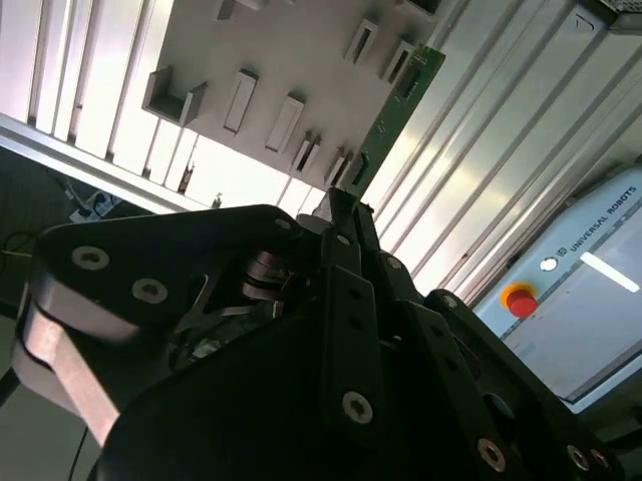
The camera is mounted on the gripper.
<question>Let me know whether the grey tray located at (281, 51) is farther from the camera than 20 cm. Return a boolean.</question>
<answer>True</answer>
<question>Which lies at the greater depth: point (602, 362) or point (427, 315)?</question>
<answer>Point (602, 362).</answer>
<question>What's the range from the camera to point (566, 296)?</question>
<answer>44.1 cm.</answer>
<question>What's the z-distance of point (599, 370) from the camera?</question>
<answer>50.0 cm.</answer>
